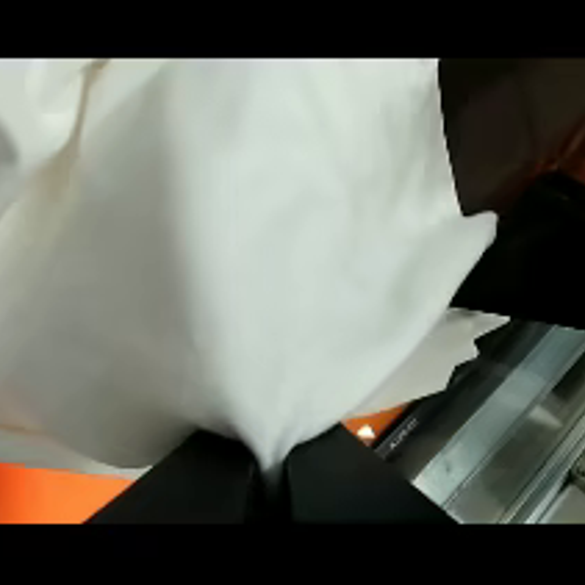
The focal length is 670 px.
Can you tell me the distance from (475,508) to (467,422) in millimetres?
69

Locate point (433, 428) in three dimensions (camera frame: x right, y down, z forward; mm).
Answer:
(102, 98, 482)

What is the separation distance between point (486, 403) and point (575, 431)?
0.377 ft

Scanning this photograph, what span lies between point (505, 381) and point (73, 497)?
334 mm

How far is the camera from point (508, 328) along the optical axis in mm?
529

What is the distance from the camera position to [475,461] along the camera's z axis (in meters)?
0.50

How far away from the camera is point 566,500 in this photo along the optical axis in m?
0.54

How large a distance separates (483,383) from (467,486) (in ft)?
0.25

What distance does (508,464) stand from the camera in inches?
20.47

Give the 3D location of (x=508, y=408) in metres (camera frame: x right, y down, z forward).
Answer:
(0.166, 0.089, 0.515)

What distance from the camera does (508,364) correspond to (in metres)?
0.52

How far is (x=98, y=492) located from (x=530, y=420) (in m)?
0.35

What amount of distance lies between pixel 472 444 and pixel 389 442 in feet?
0.23

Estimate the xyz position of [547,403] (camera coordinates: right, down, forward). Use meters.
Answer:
(0.207, 0.090, 0.546)

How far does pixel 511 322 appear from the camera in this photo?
531 mm

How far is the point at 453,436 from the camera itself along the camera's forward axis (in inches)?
18.90

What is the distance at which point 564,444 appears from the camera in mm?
553

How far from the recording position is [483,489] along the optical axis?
0.50m
